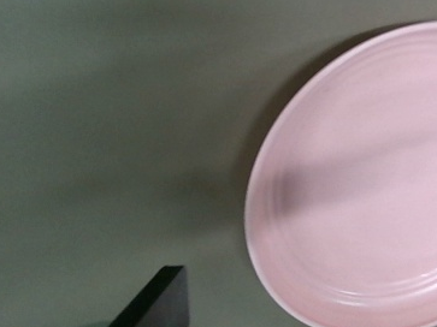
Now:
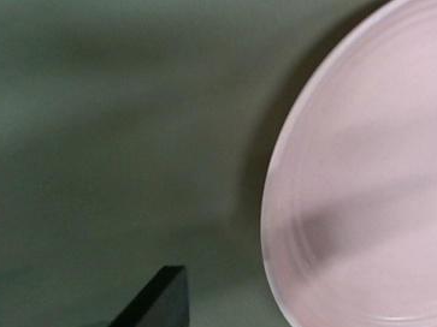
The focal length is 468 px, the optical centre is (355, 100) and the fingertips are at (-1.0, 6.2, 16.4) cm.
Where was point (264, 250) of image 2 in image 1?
[248, 196]
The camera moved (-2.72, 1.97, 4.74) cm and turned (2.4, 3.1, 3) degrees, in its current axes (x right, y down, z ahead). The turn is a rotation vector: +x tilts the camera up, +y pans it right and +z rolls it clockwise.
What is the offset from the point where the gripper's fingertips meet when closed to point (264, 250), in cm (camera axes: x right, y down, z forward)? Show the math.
Match in image 1: (248, 196)
Lens distortion: small
With the camera's turn undone = (248, 196) rotated by (-2.4, -3.1, -3) degrees = (226, 224)
Shift in x = 226 - 264 = -38 px
Pixels from centre = 226 - 355 = -129 px
Depth = (focal length * move right - pixels from centre * move ahead) / shift = (468 * (-2.72) - (-129) * 4.74) / (-38) = (-1272.96 - (-611.46)) / (-38) = -661.5 / (-38) = 17.4 cm
Right of the camera = (x - centre x) * depth / focal length = (264 - 355) * 17.4 / 468 = -3.4 cm
Down from the camera = (y - centre y) * depth / focal length = (250 - 100) * 17.4 / 468 = 5.6 cm
From the fingertips = (right, down, depth) - fingertips = (-3.4, 5.6, 17.4) - (-1.0, 6.2, 16.4) = (-2.4, -0.6, 1.0) cm
Between the fingers? maybe
